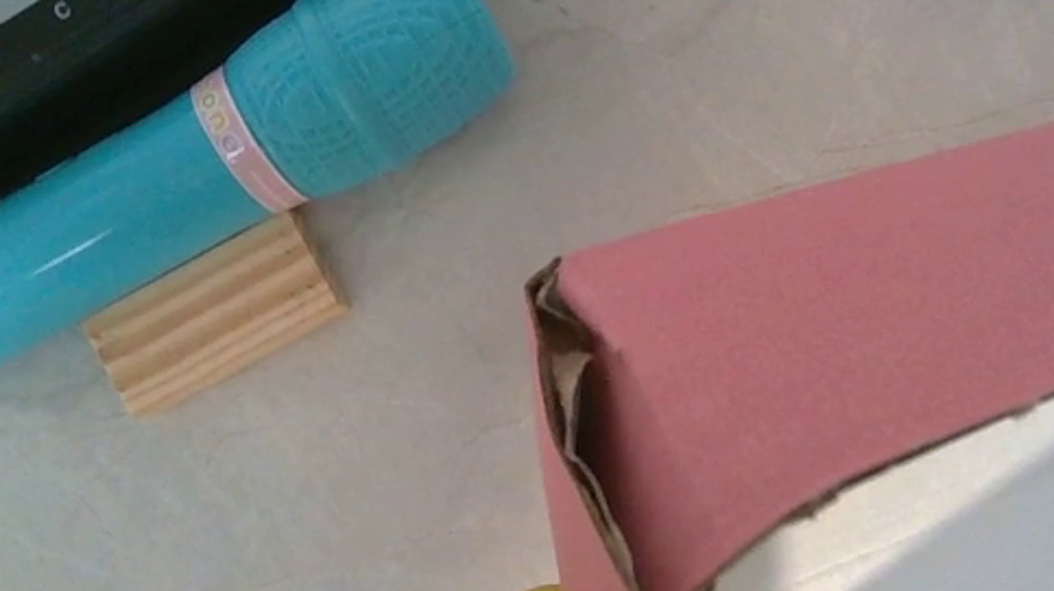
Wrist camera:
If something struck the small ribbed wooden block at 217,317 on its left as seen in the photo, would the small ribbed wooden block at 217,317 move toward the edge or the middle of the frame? the middle
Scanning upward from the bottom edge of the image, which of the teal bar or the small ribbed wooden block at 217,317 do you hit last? the teal bar
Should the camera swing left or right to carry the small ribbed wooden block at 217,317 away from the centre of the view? right
